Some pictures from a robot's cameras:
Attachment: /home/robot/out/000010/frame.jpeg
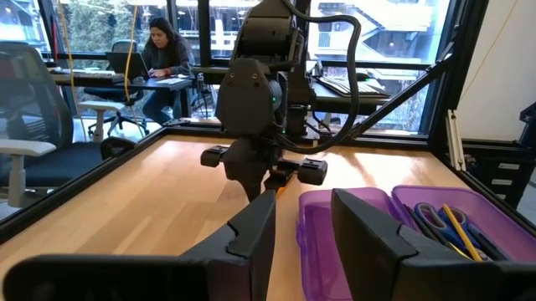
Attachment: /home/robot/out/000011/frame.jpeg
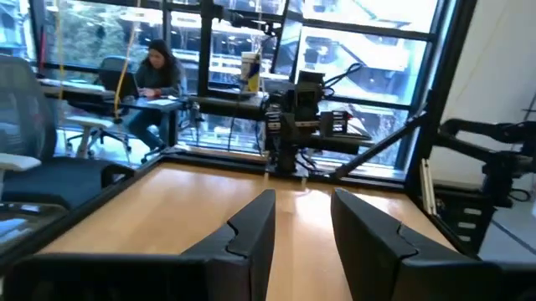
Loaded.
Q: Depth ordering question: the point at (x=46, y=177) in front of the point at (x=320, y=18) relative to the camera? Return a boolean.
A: true
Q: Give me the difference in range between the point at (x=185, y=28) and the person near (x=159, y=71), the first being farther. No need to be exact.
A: 3 feet
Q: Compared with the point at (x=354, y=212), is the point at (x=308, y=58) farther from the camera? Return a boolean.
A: true
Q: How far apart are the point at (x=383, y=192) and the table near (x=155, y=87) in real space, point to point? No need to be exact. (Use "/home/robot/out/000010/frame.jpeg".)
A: 6 feet
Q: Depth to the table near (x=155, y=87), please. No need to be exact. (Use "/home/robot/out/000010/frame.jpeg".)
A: 6 feet
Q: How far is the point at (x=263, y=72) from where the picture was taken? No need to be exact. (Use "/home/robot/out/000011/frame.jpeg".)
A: 4 feet
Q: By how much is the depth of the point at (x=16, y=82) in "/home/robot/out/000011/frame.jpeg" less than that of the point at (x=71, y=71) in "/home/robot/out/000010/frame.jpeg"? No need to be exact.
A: 2 feet
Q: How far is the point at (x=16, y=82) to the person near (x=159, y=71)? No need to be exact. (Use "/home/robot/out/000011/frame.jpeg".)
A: 4 feet
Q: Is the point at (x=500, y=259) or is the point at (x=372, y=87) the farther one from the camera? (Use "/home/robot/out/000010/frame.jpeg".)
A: the point at (x=372, y=87)
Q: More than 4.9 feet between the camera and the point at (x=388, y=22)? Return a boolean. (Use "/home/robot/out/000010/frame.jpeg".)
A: true
